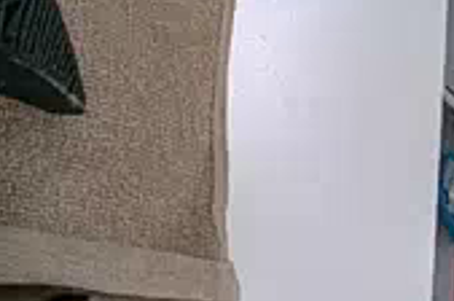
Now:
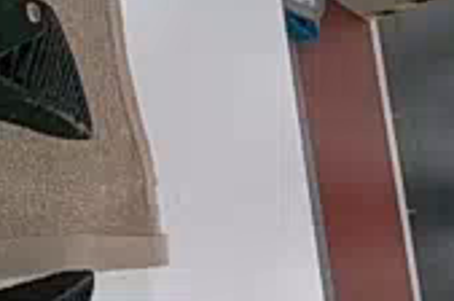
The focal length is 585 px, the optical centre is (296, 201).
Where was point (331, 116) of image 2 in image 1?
out of view
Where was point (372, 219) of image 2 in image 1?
out of view
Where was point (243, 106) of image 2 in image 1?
out of view
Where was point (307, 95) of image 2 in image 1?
out of view
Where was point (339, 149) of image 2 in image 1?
out of view
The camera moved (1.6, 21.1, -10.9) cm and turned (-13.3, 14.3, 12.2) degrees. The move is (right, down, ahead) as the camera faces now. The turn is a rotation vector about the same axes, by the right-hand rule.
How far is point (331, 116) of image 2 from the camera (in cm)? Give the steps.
In image 1: out of view, so can't triangulate
Depth ≈ 262.8 cm
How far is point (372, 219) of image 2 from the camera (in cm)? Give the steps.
In image 1: out of view, so can't triangulate
Depth ≈ 280.8 cm
